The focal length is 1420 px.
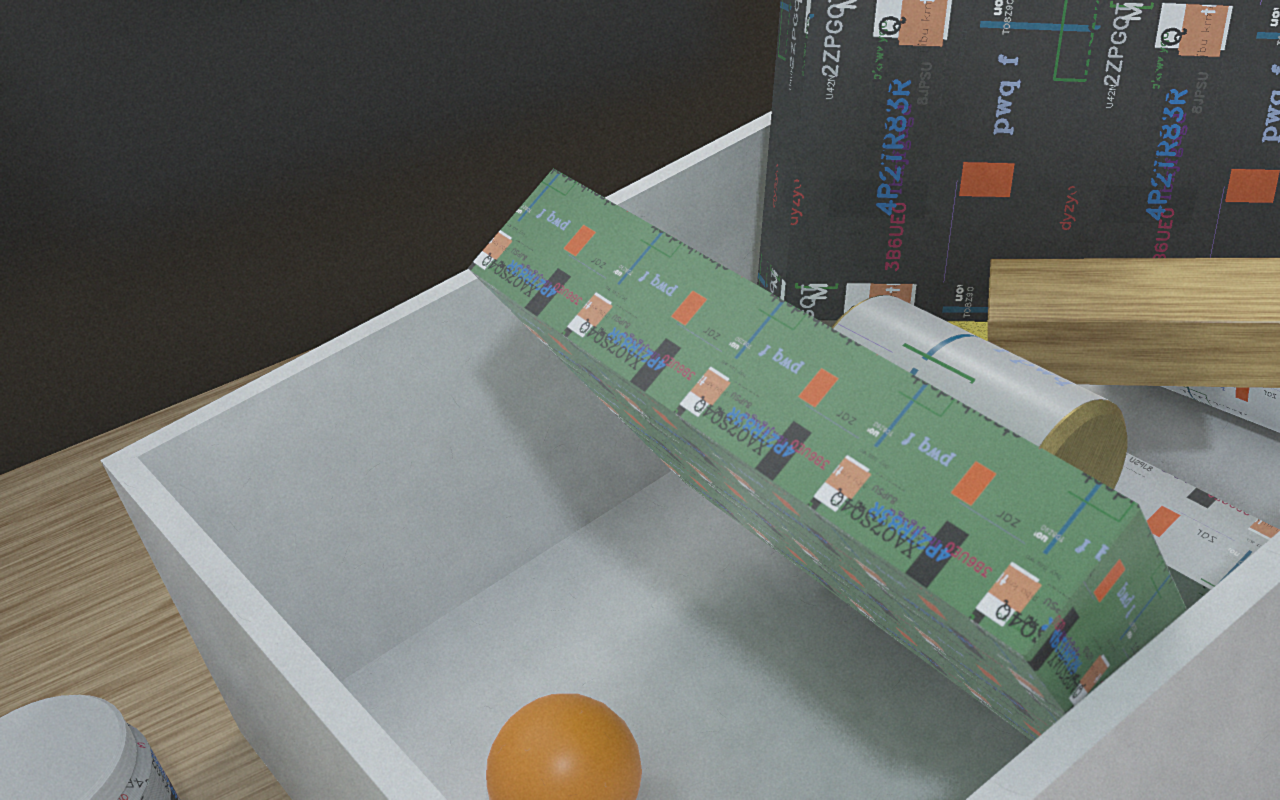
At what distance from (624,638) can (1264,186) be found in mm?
385

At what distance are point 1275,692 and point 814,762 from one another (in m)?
0.218

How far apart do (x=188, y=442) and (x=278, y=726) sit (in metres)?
0.137

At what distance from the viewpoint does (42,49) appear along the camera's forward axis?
0.857m

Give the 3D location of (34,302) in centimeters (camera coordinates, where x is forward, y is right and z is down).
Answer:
(92.0, -39.1, -6.3)

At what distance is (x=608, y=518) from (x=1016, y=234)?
0.263m

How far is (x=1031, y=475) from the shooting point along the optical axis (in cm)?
40.8

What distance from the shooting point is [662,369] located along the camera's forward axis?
490mm

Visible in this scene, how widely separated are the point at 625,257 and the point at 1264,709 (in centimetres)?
26.2

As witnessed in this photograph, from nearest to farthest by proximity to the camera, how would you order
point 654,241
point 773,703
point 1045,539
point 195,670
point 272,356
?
point 1045,539
point 654,241
point 773,703
point 195,670
point 272,356

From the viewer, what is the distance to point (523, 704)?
26.63 inches

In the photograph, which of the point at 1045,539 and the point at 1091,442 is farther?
the point at 1091,442

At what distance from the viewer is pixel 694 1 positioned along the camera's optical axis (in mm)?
1027

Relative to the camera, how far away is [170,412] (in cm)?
98.4

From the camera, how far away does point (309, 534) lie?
0.674 m

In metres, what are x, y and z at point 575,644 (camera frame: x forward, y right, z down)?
(0.703, -0.032, 0.121)

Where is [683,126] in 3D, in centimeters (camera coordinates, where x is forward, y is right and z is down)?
(106.8, 3.3, -20.5)

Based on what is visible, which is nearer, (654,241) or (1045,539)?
(1045,539)

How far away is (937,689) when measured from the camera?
0.632 m

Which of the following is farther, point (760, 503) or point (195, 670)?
point (195, 670)

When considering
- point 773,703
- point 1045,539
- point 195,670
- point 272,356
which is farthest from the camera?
point 272,356

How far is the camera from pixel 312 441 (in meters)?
0.658

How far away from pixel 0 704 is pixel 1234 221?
686 millimetres
